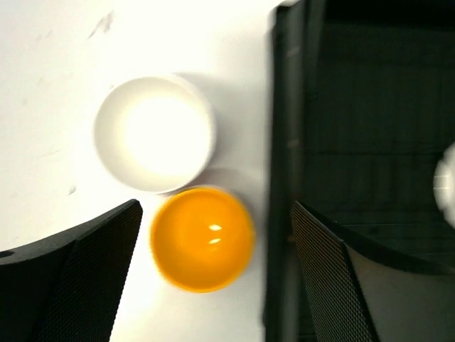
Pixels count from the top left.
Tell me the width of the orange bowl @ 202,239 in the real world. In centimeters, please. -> ~11.1 cm
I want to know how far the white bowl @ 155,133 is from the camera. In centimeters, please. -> ~35.6 cm
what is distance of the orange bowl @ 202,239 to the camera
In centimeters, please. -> ~33.2 cm
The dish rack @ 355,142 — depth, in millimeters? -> ~356 mm
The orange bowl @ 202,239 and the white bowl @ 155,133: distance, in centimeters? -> ~14.5 cm
